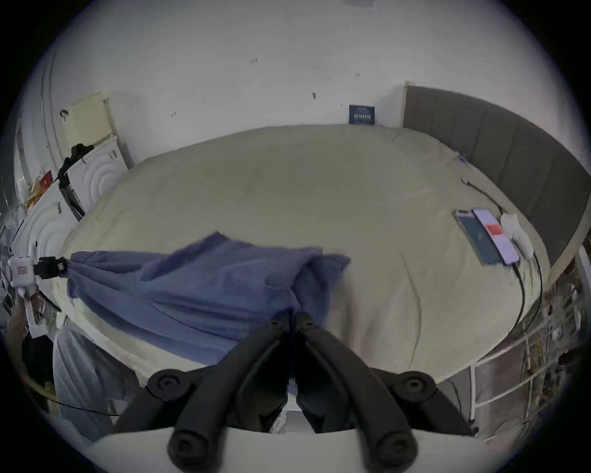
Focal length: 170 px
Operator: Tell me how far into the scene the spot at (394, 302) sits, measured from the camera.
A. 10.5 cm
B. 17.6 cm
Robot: B
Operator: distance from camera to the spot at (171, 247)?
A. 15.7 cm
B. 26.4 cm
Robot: B
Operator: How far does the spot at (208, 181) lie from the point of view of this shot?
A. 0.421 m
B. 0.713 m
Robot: A
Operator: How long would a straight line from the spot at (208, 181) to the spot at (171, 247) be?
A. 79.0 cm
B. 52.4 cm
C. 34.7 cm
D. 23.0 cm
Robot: D
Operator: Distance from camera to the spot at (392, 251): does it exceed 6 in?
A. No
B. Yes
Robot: B
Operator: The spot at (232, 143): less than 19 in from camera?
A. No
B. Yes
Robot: A
